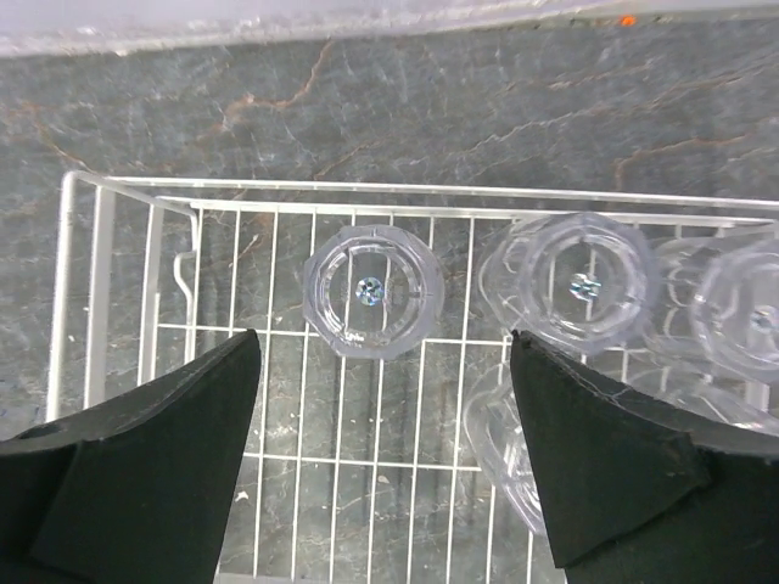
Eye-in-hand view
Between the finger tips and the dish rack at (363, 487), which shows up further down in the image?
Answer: The dish rack at (363, 487)
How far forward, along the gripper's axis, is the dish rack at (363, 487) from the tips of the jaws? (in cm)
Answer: 3
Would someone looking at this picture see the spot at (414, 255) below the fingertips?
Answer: No
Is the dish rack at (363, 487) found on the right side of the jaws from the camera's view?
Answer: No
